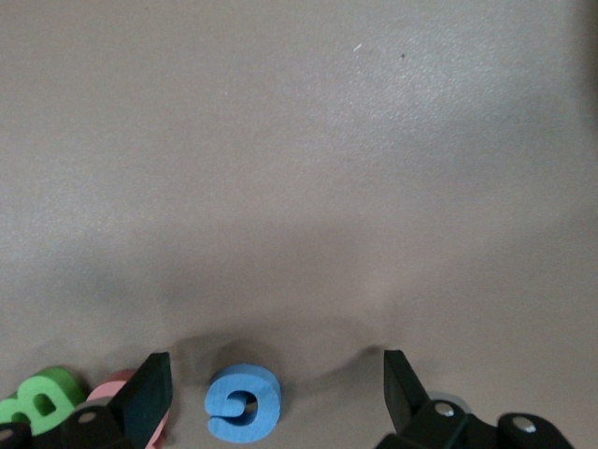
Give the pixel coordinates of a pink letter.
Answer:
[117, 387]

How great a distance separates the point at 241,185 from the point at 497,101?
0.11 metres

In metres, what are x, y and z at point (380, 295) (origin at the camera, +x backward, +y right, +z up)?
(-0.151, 0.033, -0.029)

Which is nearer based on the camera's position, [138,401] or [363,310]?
[138,401]

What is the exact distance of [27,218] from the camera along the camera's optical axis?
0.477 feet

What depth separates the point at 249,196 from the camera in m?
0.15

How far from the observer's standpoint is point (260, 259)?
0.15 meters

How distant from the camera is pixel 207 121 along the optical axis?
142mm

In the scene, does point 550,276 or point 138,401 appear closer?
point 138,401

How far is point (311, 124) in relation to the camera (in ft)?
0.47

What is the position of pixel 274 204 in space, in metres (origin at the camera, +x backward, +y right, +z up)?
(-0.146, -0.011, 0.009)

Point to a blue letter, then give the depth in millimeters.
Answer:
(243, 401), 149 millimeters

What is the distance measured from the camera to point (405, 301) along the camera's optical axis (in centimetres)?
15.2

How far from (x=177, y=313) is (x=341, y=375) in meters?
0.07

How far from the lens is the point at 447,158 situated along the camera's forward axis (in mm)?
146

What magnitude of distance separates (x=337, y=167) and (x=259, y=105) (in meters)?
0.04

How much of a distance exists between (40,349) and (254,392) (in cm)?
9.3

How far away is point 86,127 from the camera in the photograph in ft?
0.47

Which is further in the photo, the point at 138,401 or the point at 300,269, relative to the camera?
the point at 300,269
